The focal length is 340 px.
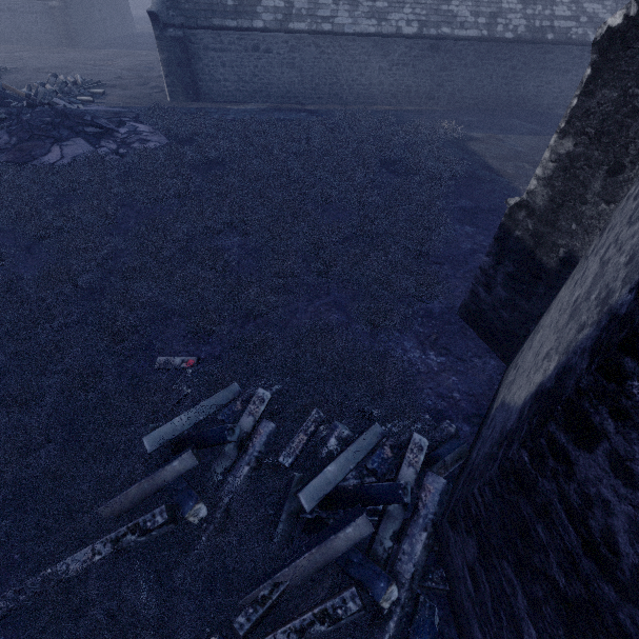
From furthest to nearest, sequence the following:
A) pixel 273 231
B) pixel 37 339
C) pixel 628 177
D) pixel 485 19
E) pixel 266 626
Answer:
pixel 485 19, pixel 273 231, pixel 37 339, pixel 628 177, pixel 266 626

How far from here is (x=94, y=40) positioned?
29.3 metres

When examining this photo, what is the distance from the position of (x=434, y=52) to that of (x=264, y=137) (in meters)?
10.3

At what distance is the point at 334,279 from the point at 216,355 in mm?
2771

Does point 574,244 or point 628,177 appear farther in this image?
point 574,244

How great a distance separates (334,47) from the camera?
15.7 meters

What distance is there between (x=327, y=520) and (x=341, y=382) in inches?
70.4

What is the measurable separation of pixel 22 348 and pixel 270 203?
225 inches

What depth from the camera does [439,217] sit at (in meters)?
8.14

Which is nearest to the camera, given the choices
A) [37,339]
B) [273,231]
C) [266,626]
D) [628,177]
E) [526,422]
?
[526,422]

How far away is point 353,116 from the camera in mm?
14250

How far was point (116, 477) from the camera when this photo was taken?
12.5ft

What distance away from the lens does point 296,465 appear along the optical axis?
13.1 feet

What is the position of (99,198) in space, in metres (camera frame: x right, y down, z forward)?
(-5.60, -3.08, 8.63)

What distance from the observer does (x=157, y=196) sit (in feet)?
29.3

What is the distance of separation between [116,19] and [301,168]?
3878 cm

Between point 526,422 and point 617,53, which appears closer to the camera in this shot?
point 526,422

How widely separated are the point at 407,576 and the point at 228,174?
1015cm

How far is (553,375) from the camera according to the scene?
229 cm

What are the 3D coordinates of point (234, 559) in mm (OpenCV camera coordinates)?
(-841, 2371, 3321)

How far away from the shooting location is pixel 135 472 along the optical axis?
3889 mm

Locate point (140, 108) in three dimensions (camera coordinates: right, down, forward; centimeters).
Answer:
(-812, -956, 1541)
